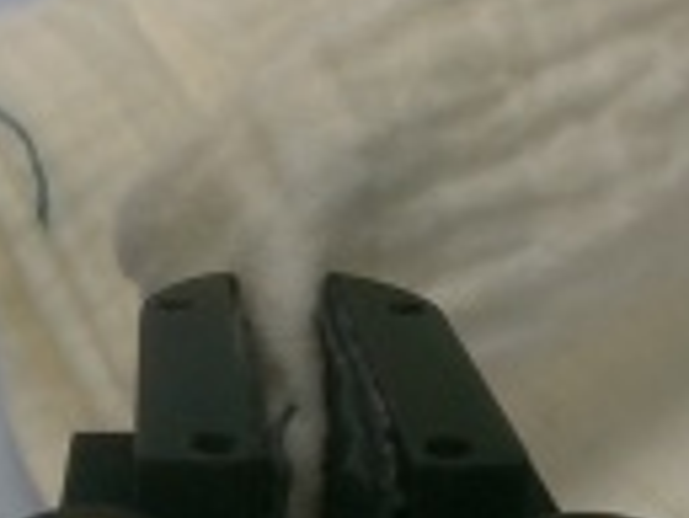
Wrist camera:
more distant of the spot at pixel [178, 499] / the spot at pixel [205, 61] - the spot at pixel [205, 61]
more distant of the spot at pixel [638, 82] / the spot at pixel [456, 429] - the spot at pixel [638, 82]
more distant of the spot at pixel [397, 440] / the spot at pixel [478, 24] - the spot at pixel [478, 24]
the spot at pixel [478, 429] observed depth - 87 millimeters
est. distance the spot at pixel [397, 440] to the spot at pixel [638, 82] - 74 millimeters
